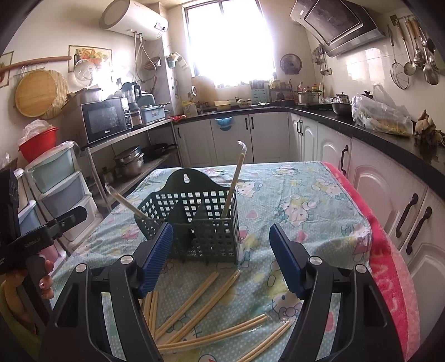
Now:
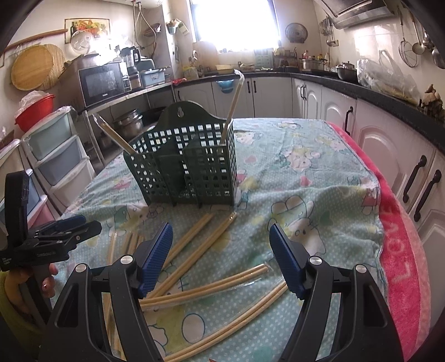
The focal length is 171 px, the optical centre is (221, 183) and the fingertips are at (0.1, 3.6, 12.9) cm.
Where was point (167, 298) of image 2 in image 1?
[184, 343]
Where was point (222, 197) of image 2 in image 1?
[227, 257]
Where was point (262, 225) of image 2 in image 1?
[262, 282]
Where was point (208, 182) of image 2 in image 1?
[212, 240]
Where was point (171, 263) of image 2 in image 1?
[185, 314]
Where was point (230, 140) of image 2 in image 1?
[233, 203]
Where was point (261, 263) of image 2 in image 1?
[262, 314]
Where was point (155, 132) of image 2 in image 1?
[162, 194]
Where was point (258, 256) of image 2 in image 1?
[259, 308]
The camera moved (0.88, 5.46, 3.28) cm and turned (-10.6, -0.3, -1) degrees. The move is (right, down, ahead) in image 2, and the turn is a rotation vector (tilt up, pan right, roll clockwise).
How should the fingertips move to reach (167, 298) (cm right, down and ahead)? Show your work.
Match in image 1: (184, 343)
Lens distortion: too large to triangulate
Depth by eye ≈ 15.7 cm
Right of the camera ≈ -6.2 cm
Down from the camera ≈ 13.2 cm
Offset = (right, down, depth) - fingertips = (-6.2, 13.2, 15.7) - (0.1, 3.6, 12.9) = (-6.3, 9.6, 2.8) cm
Between the fingers? no
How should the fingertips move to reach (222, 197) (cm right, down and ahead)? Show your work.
Match in image 1: (227, 257)
Lens distortion: too large to triangulate
Depth by eye ≈ 27.1 cm
Right of the camera = (x - centre x) · depth / focal length = (222 - 221) · 27.1 / 171 = 0.2 cm
Down from the camera = (y - centre y) · depth / focal length = (197 - 183) · 27.1 / 171 = 2.2 cm
Offset = (right, down, depth) - fingertips = (0.2, 2.2, 27.1) - (0.1, 3.6, 12.9) = (0.1, -1.4, 14.2) cm
Between the fingers? no
